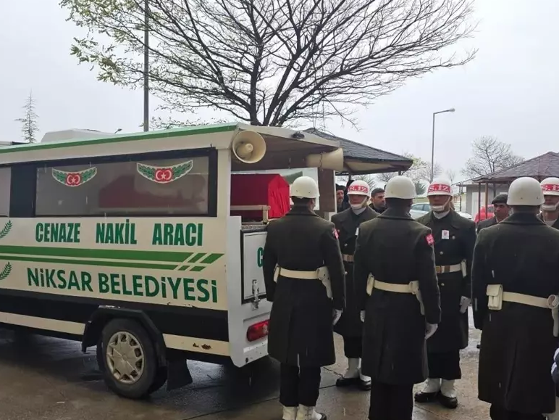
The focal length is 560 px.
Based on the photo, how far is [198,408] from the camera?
16.3 ft

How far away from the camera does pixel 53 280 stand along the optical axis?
5.55m

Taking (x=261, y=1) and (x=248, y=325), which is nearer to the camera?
(x=248, y=325)

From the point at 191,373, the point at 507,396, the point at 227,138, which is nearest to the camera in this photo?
the point at 507,396

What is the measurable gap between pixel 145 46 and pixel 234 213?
22.0 feet

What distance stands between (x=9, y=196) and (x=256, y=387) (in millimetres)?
3325

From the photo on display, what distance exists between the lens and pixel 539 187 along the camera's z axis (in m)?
3.69

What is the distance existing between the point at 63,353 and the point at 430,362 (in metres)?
4.40

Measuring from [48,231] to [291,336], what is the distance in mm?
2821

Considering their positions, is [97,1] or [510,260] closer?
[510,260]

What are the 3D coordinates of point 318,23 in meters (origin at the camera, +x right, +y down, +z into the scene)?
(0.76, -3.65, 11.21)

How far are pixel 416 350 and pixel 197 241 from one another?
6.26ft

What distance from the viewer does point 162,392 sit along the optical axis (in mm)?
5337

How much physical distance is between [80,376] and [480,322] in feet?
13.7

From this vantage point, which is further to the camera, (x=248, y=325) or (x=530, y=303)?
(x=248, y=325)

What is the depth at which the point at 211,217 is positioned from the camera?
14.8ft

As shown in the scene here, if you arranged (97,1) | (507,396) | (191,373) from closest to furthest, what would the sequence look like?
(507,396)
(191,373)
(97,1)

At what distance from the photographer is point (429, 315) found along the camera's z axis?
3986 millimetres

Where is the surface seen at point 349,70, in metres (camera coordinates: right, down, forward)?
(1.44, -2.87, 11.79)

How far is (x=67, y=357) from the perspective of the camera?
657 centimetres

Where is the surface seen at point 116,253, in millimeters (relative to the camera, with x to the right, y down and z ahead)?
(-1502, 402, 5066)

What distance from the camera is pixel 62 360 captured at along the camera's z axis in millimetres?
6440

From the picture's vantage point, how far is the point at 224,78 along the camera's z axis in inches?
469
